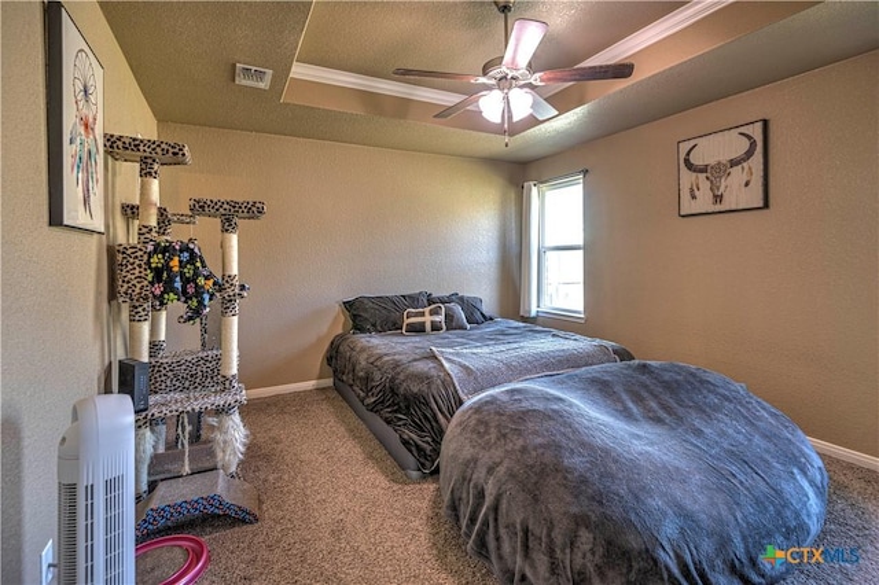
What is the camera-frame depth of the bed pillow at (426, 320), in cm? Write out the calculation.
Edge pixels: (402, 320), (445, 318)
Actual size parallel to the image plane ≈ 39.3 cm
Apparent size = √((445 - 402)² + (320 - 318)²) = 43 px
Focal length ≈ 410 px
Distance from the camera = focal length · actual size / apparent size = 410 · 39.3 / 43 = 374.7 cm
